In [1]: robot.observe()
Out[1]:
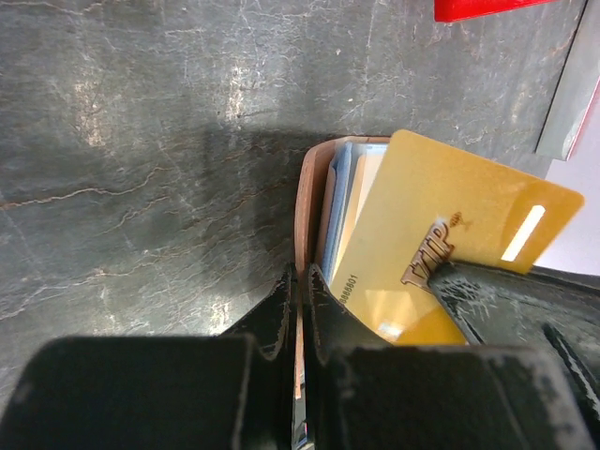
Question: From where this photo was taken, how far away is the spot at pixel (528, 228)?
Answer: Approximately 10.6 centimeters

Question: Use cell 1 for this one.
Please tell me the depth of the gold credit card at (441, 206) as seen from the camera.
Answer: Approximately 11.5 centimeters

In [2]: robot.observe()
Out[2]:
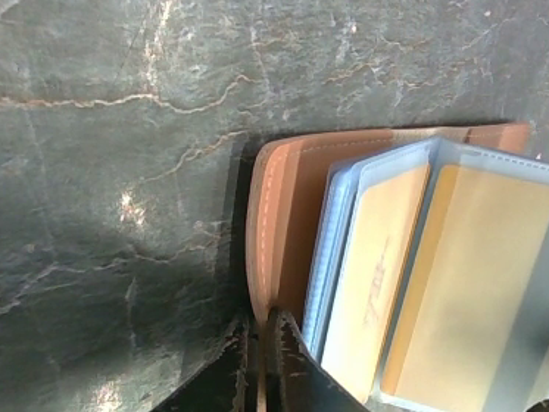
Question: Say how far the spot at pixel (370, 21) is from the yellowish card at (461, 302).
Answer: Approximately 9.5 centimeters

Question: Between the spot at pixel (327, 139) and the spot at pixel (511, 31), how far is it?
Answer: Approximately 10.3 centimeters

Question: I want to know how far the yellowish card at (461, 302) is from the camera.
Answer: Approximately 18.7 centimeters

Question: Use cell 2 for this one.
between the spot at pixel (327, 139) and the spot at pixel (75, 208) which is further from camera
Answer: The spot at pixel (327, 139)

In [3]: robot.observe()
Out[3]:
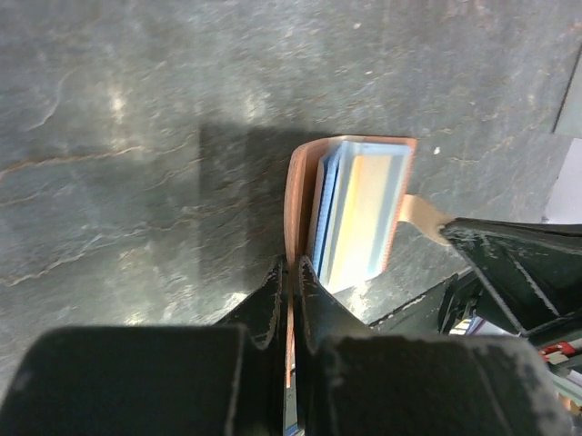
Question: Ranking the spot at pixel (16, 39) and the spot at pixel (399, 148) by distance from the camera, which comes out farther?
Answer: The spot at pixel (399, 148)

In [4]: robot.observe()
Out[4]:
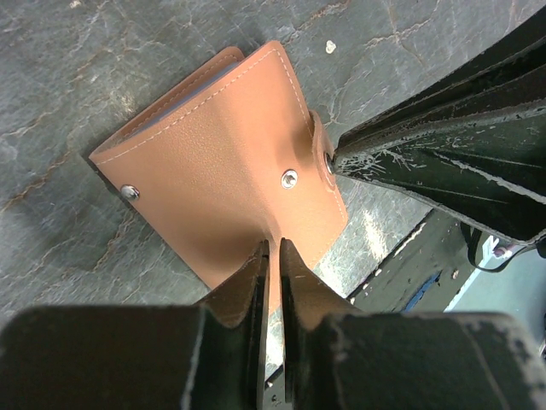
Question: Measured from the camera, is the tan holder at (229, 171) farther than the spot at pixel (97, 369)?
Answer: Yes

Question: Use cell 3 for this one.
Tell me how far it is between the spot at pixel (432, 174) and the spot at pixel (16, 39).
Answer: Approximately 26.8 centimeters

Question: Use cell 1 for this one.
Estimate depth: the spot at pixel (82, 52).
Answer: Approximately 10.2 centimeters

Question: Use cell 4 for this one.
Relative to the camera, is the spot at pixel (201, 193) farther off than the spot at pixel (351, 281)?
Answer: No

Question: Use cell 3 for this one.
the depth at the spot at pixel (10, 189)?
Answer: Approximately 10.7 centimeters

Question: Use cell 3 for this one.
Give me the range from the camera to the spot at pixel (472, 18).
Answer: Approximately 24.6 centimeters

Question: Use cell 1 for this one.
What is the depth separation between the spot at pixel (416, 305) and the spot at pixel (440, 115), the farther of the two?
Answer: Approximately 13.4 centimeters

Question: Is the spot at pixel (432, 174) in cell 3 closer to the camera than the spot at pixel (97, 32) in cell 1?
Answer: No

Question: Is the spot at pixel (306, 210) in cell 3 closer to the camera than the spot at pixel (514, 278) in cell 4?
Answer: Yes

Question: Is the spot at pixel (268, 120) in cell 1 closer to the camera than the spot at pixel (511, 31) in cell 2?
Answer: Yes

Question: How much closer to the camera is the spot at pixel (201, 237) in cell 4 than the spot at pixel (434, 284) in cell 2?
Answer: 5.5 centimeters

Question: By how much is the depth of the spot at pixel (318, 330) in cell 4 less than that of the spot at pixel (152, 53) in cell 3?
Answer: 8.1 centimeters

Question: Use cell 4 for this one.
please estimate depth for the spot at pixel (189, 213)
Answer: Approximately 12.6 centimeters

